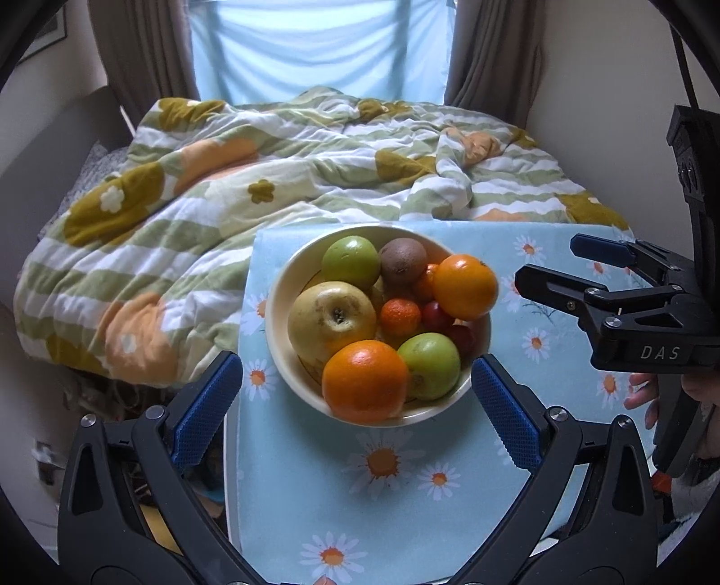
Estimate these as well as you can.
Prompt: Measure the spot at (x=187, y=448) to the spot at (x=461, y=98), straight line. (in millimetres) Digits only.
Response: 1568

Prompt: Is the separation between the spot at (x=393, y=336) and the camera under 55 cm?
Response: yep

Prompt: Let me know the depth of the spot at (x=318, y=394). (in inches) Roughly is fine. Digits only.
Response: 8

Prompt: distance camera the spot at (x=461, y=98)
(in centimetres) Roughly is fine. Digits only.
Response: 115

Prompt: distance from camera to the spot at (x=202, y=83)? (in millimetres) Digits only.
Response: 986

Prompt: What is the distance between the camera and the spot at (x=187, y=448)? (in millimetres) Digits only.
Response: 60

